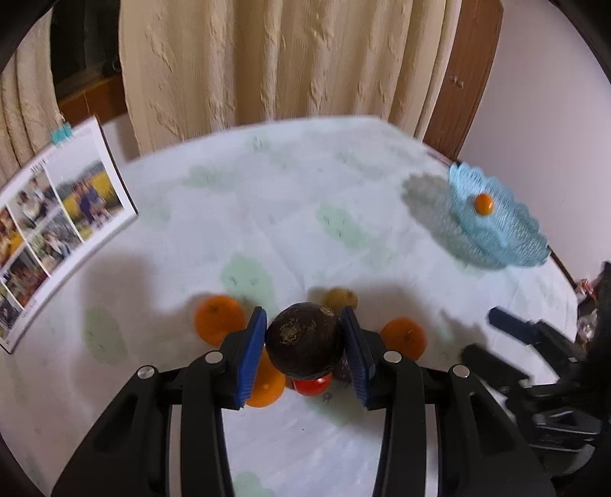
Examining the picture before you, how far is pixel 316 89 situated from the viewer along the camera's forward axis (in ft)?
1.812

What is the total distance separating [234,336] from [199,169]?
0.295 m

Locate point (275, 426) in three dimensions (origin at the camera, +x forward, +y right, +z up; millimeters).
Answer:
(133, -20, -124)

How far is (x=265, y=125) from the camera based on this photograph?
38.2cm

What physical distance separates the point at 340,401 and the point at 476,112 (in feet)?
8.936

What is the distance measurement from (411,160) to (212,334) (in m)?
0.447

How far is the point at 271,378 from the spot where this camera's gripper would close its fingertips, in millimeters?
49

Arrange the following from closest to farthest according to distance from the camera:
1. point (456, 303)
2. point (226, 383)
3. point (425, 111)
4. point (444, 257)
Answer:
1. point (226, 383)
2. point (456, 303)
3. point (444, 257)
4. point (425, 111)

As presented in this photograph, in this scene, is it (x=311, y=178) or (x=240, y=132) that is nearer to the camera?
(x=311, y=178)

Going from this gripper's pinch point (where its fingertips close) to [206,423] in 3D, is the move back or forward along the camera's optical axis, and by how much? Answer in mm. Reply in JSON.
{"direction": "back", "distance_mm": 84}

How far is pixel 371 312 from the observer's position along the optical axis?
0.199 metres

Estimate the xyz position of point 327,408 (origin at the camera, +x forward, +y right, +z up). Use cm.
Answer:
(14.5, 1.8, -11.6)

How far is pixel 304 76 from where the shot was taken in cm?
53.4

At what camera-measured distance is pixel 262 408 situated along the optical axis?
0.140 m

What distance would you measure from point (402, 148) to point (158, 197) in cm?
46.4

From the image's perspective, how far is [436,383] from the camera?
0.064m

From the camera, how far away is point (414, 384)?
6.1 cm

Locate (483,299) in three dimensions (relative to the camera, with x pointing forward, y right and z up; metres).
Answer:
(0.215, 0.215, -0.057)

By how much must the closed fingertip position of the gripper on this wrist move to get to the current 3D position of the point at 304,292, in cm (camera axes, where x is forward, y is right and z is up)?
(7.6, 0.2, -0.1)

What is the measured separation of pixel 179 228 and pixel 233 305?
5.22 inches

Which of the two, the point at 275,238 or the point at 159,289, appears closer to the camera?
the point at 159,289

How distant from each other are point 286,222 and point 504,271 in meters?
0.318

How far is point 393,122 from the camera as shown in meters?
0.863

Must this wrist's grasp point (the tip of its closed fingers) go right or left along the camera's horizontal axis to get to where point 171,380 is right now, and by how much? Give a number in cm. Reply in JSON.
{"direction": "left", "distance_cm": 4.8}

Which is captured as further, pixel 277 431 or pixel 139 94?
pixel 139 94

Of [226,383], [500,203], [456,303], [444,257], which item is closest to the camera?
[226,383]

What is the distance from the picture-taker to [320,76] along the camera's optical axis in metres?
0.521
